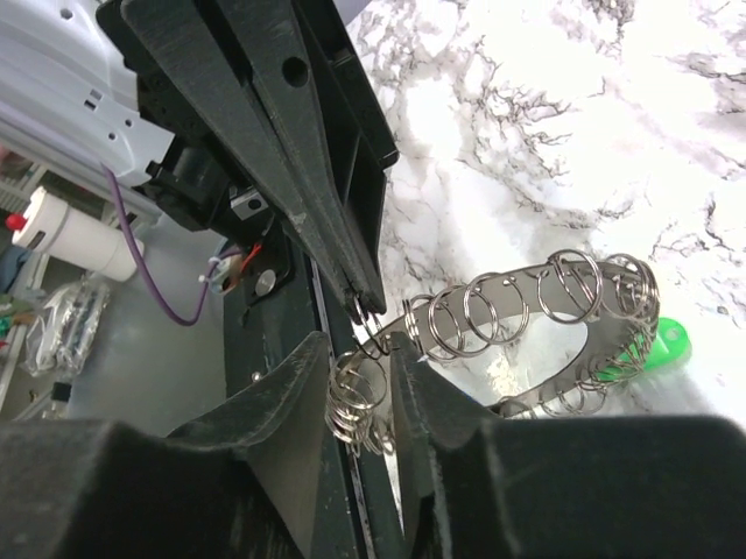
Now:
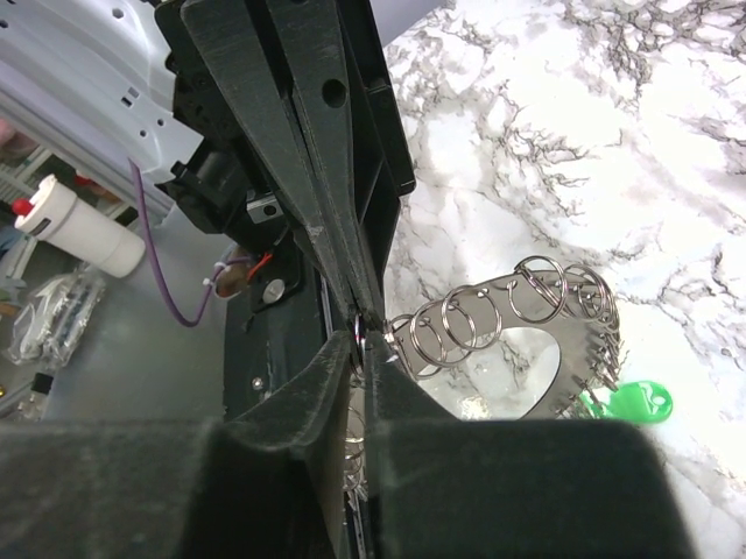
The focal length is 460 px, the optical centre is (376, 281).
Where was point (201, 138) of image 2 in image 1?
[171, 135]
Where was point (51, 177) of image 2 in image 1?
[41, 189]
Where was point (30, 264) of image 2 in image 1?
[48, 274]
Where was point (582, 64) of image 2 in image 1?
[559, 9]
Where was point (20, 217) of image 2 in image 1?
[16, 232]
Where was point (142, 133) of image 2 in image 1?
[111, 136]
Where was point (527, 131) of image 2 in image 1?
[506, 89]
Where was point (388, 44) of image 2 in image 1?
[362, 11]
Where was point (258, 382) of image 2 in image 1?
[257, 376]
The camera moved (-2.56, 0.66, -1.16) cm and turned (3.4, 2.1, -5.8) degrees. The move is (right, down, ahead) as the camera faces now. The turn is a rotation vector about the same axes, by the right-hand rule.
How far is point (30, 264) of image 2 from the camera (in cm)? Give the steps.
In image 1: (48, 274)
Lens distortion: small
Without the rotation = (48, 274) rotated by (-3.4, -2.1, 5.8) degrees = (23, 267)
Shift in x = 23 - 30 = -7 px, too small to triangulate
Depth ≈ 209.2 cm
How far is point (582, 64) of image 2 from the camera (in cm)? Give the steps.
In image 1: (559, 9)
Lens distortion: small
Without the rotation = (559, 9) rotated by (-3.4, -2.1, 5.8) degrees = (558, 66)
Shift in x = 558 - 582 = -24 px
Pixels from centre = 558 - 376 = 182 px
Depth = (focal length * move right - pixels from centre * move ahead) / shift = (460 * (-2.56) - 182 * (-1.16)) / (-24) = (-1177.6 - (-211.12)) / (-24) = -966.48 / (-24) = 40.3 cm
